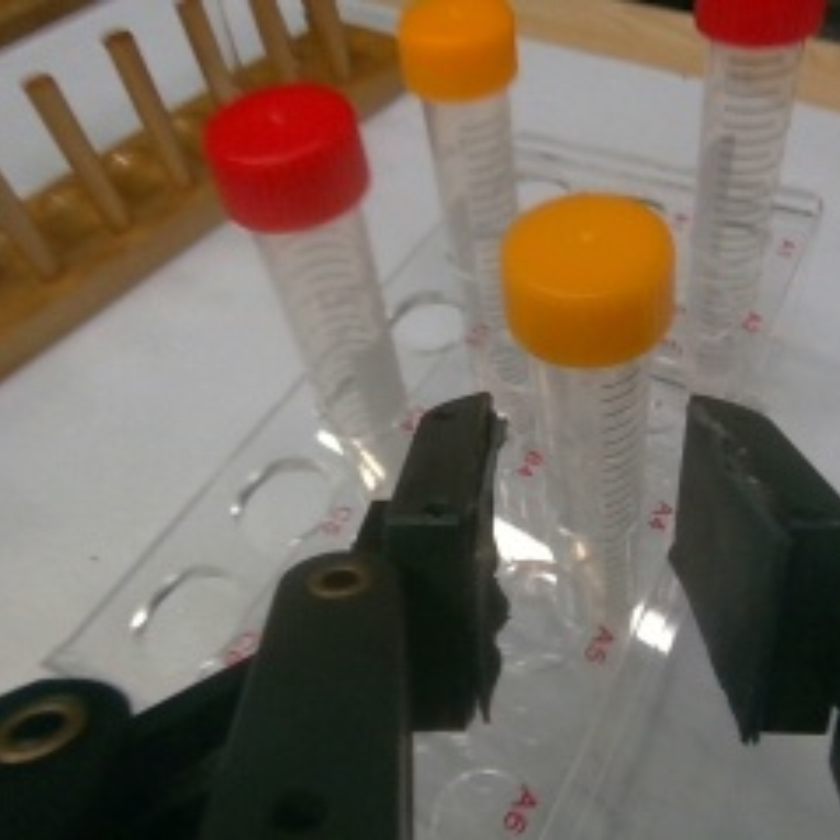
Operator: To bring the orange-capped tube at [589, 246] to the red screw cap at [285, 152], is the motion to the right or to the left in the image?
Robot: left
Operator: Is the red screw cap at [285, 152] less than 0.04 m wide?
Robot: yes
